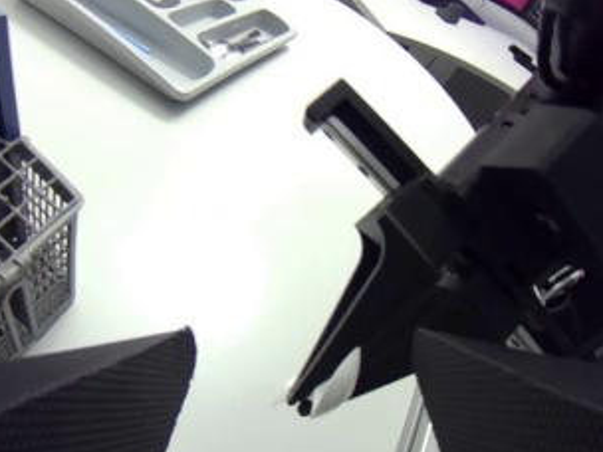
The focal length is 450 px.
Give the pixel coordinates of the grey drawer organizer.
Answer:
(96,12)

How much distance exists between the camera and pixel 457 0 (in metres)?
1.38

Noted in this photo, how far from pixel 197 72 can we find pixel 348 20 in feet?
1.49

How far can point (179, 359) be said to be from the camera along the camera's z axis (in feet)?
0.34

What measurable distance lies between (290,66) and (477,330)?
55.1 centimetres

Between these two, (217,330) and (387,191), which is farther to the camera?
(217,330)

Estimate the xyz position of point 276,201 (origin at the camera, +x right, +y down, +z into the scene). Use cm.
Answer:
(-2.5, -2.5, 45.6)

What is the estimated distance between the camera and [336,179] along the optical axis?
51.5 cm

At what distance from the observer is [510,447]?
6.2cm

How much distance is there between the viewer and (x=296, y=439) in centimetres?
31.6

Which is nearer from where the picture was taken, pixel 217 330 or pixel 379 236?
pixel 379 236

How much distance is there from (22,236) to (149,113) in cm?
27.9

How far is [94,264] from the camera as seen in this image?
0.33 metres

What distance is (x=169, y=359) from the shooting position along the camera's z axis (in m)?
0.10

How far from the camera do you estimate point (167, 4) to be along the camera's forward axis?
0.55 m

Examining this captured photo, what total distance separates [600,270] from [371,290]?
0.247 ft

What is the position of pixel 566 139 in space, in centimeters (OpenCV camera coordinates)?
(7.1, -2.3, 10.4)

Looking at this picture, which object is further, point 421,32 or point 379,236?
point 421,32
